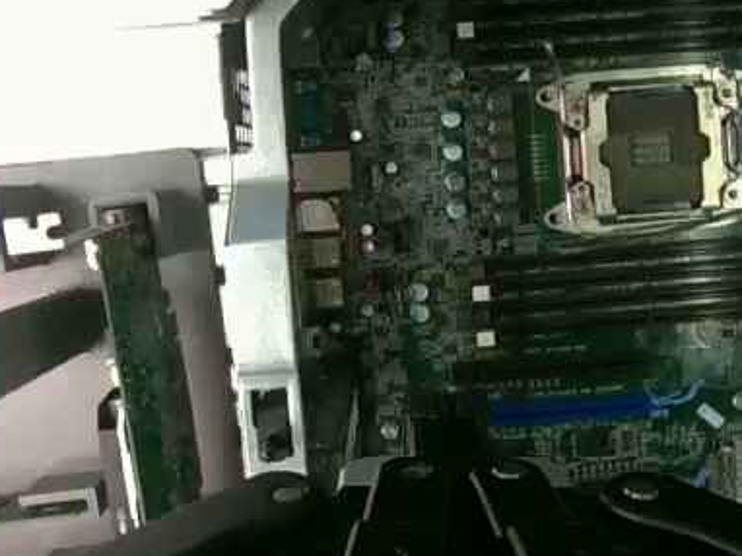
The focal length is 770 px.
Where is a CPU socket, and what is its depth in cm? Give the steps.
Pixel: (649, 133)
Edge pixels: (561, 156), (740, 144)
Apparent span = sqrt((740 - 561)^2 + (156 - 144)^2) = 179 px
Actual span ≈ 8.3 cm
Depth = focal length * actual span / apparent span = 770 * 8.3 / 179 = 35.7 cm
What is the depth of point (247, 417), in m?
0.205
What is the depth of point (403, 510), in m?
0.098
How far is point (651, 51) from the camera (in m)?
0.353
